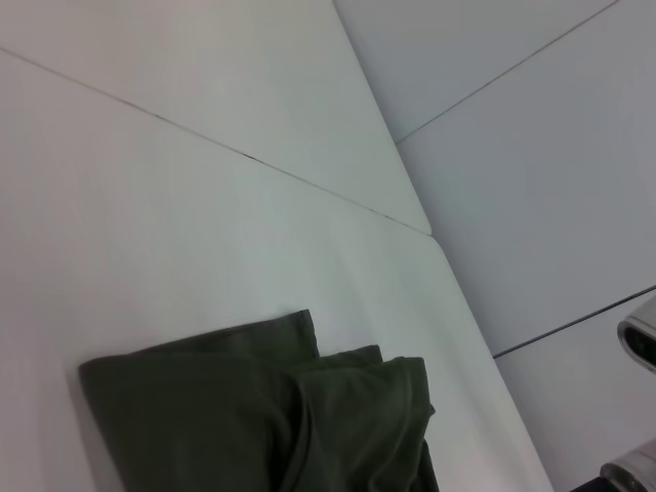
Query: What's the camera depth reading for the shirt seen at (257,420)? Give it in centimeters.
Result: 36.2
Query: From the surface at (240,276), how far is the shirt seen at (257,420)? Give it in centimeters.
Result: 12.5
Query: Out of the surface at (429,139) and the surface at (240,276), which one is the farther away?
Result: surface at (429,139)
Query: Which one is more distant from the lens: the surface at (645,256) or the surface at (451,108)?
Result: surface at (451,108)
Query: Measure the surface at (429,139) to the surface at (444,286), straight line. Give it in centimeters.
Result: 26.0
